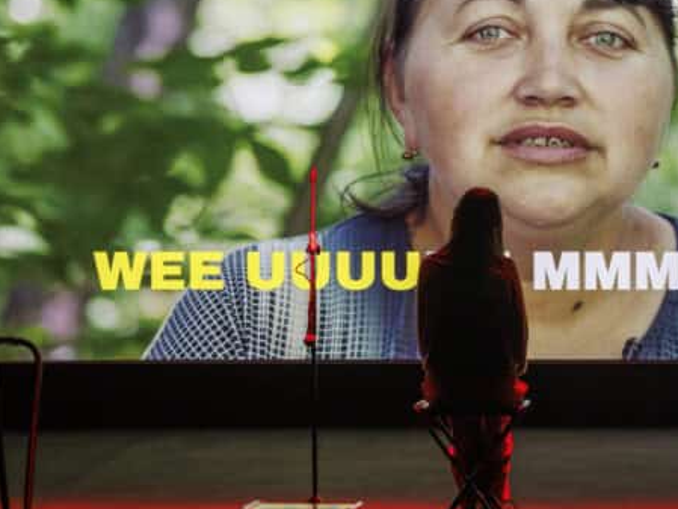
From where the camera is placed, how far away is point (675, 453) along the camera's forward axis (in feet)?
30.8

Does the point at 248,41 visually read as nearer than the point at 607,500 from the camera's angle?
No

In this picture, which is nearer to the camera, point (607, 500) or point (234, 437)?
point (607, 500)

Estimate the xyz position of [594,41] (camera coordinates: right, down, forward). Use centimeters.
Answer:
(152, -127, 1024)

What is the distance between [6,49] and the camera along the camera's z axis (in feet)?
35.5

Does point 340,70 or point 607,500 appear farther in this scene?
point 340,70

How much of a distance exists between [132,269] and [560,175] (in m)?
2.68

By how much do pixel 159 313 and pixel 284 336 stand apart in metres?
0.78

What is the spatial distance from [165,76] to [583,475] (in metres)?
3.76

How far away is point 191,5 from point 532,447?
3419 millimetres

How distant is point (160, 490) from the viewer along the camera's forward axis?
8516 mm

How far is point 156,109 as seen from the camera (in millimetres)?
10720

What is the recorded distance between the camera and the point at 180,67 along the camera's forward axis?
421 inches

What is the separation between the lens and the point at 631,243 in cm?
1035

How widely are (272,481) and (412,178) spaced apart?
2497mm

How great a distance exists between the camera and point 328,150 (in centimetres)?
1060

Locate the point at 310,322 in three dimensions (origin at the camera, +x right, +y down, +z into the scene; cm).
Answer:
(-11, 26, 665)

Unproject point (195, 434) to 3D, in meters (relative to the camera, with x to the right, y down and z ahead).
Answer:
(-0.86, 1.08, 10.62)

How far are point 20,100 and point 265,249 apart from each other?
5.82 feet

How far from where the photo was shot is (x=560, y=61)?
10199mm

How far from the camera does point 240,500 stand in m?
8.13
